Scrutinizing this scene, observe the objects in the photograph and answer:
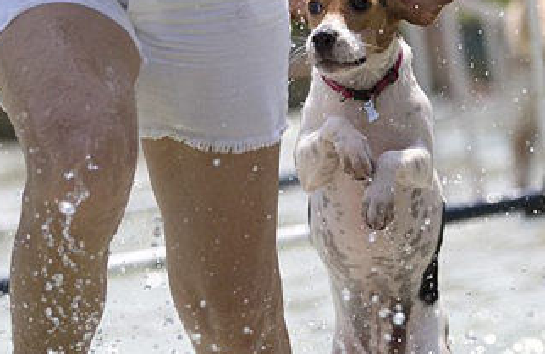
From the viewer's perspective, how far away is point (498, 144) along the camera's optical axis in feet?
61.2

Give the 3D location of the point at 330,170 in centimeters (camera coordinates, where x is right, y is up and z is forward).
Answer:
(12, 1, 769)

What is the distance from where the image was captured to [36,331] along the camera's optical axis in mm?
6071

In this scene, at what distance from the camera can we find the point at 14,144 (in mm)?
21901

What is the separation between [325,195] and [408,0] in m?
0.48

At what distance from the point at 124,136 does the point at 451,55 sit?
8941 mm

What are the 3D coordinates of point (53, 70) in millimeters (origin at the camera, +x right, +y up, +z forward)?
(-351, 171, 5863)

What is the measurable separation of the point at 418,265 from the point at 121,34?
1774 millimetres

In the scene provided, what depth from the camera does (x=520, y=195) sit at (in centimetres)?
1043

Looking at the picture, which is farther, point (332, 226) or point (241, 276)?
point (332, 226)

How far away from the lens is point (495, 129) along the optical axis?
18610mm

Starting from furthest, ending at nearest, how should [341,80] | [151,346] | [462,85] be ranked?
[462,85], [151,346], [341,80]

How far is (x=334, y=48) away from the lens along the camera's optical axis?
7423 millimetres

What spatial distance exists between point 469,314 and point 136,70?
5.10 metres

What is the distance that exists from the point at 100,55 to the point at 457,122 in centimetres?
1076

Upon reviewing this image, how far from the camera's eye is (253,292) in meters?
6.59

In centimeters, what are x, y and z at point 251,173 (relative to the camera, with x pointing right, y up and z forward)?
(-4, 1, 648)

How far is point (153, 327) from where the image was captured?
11.5m

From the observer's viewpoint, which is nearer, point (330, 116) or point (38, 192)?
point (38, 192)

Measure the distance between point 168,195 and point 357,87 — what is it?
1.28 metres

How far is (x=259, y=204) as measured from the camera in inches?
257

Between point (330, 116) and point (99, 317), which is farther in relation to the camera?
point (330, 116)

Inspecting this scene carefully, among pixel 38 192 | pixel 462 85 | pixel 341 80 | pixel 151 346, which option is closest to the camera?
pixel 38 192
